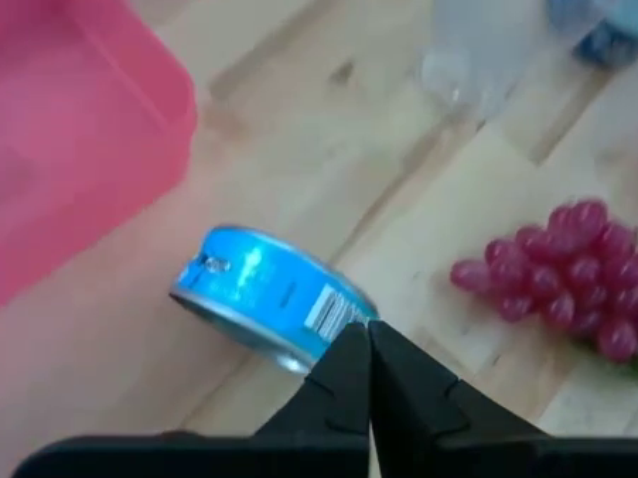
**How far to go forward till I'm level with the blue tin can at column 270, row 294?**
0.046 m

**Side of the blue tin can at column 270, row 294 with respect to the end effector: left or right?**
left

